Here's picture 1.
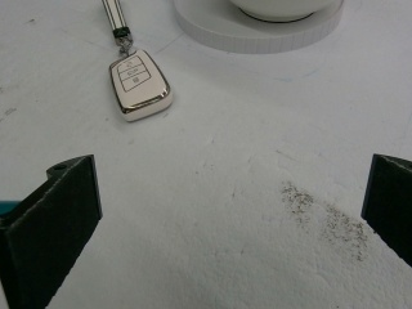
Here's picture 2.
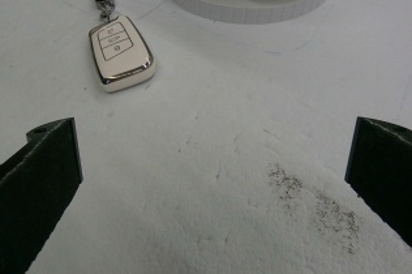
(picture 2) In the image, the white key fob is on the left.
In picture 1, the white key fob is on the left.
